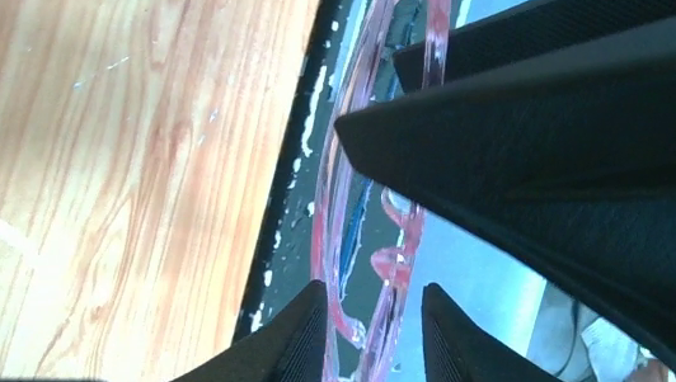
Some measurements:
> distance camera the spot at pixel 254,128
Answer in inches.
9.7 in or so.
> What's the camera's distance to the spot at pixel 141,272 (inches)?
Somewhere near 8.5 in.
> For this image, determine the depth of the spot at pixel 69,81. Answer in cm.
It's roughly 17.9 cm from the lens.
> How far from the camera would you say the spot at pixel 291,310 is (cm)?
11.6 cm or so.
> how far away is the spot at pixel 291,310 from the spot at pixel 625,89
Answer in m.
About 0.076 m.
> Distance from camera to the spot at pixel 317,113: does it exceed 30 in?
nope
